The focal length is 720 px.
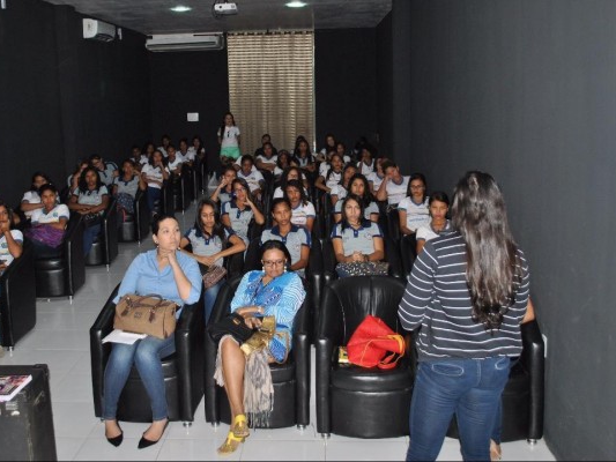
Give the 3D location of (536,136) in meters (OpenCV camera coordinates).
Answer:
(1.28, -0.53, 4.12)

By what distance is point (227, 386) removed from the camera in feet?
13.4

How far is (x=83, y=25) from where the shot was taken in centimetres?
1086

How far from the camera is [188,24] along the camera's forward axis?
42.1 ft

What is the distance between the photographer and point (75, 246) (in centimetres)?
712

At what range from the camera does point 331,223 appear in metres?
7.70

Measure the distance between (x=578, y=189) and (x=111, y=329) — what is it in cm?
277

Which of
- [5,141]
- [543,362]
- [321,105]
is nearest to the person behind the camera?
[543,362]

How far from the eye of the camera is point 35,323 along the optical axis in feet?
20.4

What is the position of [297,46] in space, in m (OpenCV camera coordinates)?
(-0.21, -3.71, 14.54)

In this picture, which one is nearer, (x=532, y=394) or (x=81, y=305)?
(x=532, y=394)

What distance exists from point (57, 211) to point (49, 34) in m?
3.90

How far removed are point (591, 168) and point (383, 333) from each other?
1.51 m

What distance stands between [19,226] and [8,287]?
2061 millimetres

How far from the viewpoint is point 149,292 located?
14.8ft

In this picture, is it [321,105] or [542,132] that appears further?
[321,105]

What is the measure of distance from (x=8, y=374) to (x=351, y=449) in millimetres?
1907

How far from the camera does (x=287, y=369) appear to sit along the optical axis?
4.21 meters

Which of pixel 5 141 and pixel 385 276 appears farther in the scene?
pixel 5 141

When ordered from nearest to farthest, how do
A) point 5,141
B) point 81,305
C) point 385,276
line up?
point 385,276
point 81,305
point 5,141

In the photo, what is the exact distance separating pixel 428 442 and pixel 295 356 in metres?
1.43

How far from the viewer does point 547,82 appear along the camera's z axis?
395 centimetres

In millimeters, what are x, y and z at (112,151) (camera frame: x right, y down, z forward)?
(-3386, -1373, 12369)
